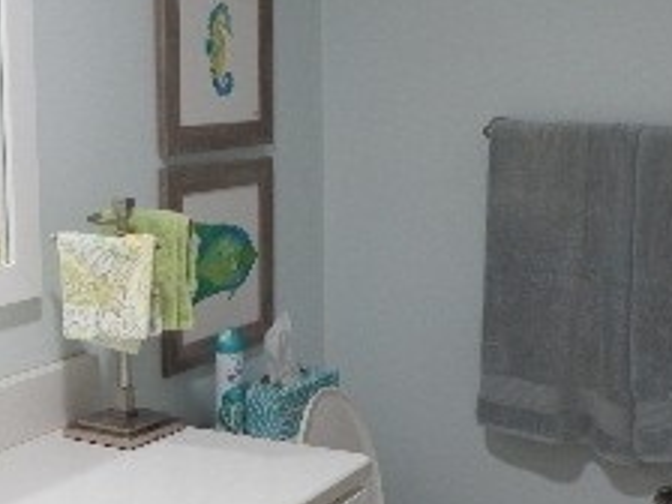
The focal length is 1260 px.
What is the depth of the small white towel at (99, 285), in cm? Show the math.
Edge pixels: (112, 234), (112, 350)
Physical size ≈ 18.9 cm
Size in pixels = 350 - 234 = 116 px
Depth = focal length × physical size / size in pixels = 1260 × 18.9 / 116 = 205.3 cm
